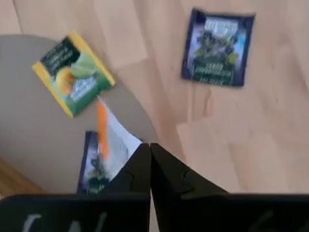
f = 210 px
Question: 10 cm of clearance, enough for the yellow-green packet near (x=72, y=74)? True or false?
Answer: True.

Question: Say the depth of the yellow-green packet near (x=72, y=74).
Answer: 22.8 cm from the camera.

